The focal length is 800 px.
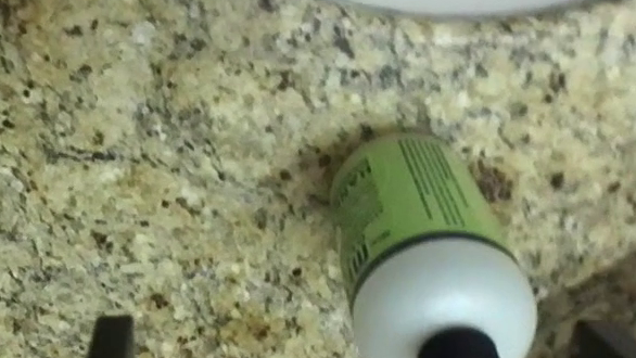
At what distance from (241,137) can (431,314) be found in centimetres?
14.4

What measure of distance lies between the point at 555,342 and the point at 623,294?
4.0cm

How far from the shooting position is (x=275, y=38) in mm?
366

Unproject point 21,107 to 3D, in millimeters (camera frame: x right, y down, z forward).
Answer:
(-142, -35, 370)

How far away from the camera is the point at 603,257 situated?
43.1cm

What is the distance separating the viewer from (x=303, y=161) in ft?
1.295

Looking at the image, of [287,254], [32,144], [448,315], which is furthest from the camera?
[287,254]

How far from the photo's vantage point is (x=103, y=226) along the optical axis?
40.2 centimetres

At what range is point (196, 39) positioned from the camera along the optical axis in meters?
0.363

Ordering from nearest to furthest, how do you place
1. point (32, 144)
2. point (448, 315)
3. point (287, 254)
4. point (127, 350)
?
point (127, 350) < point (448, 315) < point (32, 144) < point (287, 254)

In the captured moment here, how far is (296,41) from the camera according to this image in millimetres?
367

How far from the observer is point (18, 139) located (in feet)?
1.235

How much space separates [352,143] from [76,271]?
161 mm

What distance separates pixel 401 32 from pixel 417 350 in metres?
0.150

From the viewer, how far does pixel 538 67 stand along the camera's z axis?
38.1cm

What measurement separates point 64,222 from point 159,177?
0.188 ft

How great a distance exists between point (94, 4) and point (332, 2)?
105mm

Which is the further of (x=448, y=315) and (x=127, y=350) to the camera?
(x=448, y=315)

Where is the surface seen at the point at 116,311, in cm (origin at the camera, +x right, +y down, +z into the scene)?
(-11.1, 7.3, 42.7)

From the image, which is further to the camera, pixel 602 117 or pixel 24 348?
pixel 24 348

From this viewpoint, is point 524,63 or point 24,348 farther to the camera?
point 24,348

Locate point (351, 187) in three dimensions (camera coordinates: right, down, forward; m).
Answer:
(0.014, 0.004, 0.361)

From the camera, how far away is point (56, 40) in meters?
0.357
